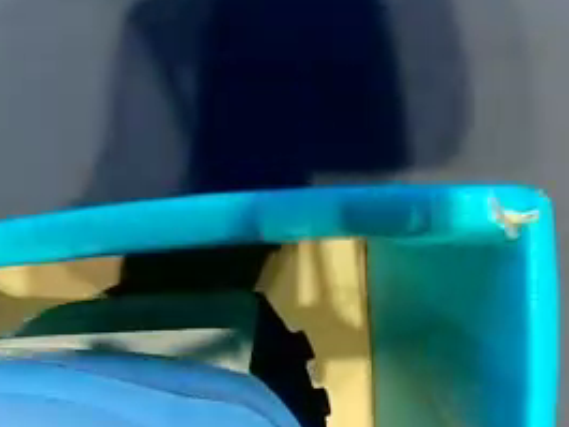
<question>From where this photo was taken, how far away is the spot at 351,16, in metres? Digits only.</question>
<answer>0.224</answer>
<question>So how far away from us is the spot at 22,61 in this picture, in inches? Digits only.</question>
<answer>8.3</answer>
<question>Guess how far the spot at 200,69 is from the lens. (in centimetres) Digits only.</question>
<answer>21.8</answer>
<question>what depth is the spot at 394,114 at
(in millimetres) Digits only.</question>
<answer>224</answer>
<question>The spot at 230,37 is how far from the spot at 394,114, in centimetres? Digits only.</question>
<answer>9.2</answer>
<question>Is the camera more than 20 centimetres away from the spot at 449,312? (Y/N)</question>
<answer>N</answer>
